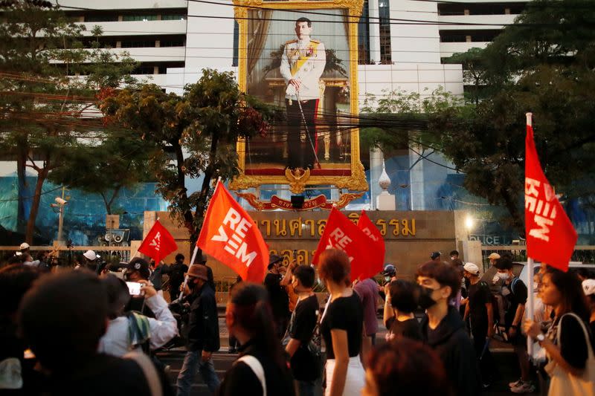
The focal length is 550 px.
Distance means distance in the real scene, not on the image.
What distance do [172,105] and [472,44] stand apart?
138 feet

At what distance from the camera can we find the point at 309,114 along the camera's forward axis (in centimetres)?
2245

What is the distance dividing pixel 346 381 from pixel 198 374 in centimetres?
461

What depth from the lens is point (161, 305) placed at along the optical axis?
13.8 ft

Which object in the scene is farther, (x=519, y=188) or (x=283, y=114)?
(x=283, y=114)

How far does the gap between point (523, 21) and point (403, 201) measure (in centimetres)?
1527

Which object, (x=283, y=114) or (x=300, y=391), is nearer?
(x=300, y=391)

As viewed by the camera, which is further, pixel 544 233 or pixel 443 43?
pixel 443 43

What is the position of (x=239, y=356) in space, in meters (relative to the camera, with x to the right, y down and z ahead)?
(-0.28, 0.79, 2.69)

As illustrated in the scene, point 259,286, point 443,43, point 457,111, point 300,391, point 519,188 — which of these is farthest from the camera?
point 443,43

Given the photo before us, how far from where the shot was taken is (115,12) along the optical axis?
1983 inches

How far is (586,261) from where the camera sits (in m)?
17.9

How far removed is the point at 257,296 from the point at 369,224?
6.93m

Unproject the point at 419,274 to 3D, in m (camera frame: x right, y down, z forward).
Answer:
(0.86, 0.54, 3.84)

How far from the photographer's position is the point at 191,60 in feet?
144

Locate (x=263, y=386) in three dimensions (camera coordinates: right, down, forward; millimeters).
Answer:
(-154, 862, 2488)

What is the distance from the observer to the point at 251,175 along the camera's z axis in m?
22.2

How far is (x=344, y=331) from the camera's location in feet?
12.8

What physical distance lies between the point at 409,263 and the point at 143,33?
4053 centimetres

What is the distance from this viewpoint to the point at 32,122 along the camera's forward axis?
20531 millimetres

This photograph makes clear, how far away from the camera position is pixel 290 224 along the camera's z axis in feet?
60.1

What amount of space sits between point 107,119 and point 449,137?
10858 millimetres

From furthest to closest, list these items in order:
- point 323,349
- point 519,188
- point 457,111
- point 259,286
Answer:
1. point 457,111
2. point 519,188
3. point 323,349
4. point 259,286
